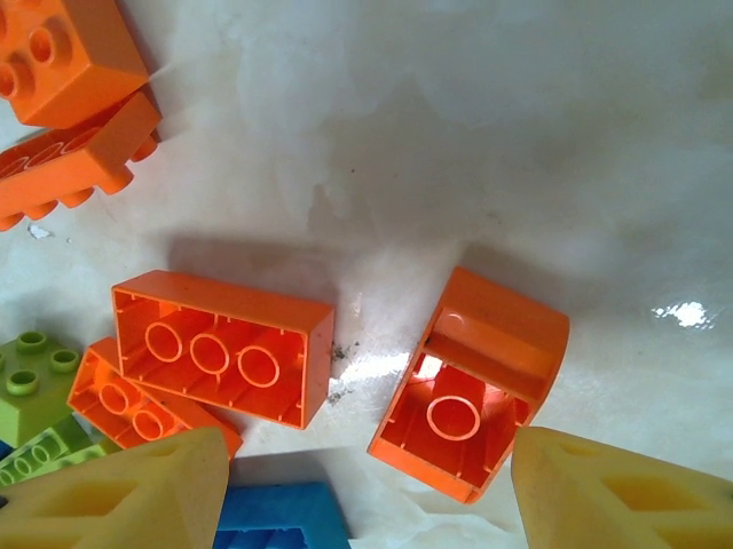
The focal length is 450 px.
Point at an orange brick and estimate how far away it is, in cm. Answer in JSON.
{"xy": [485, 363], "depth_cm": 10.7}
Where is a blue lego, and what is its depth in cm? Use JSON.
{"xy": [299, 515], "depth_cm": 14.4}
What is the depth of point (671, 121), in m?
0.099
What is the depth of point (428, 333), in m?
0.107
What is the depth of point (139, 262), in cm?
15.5
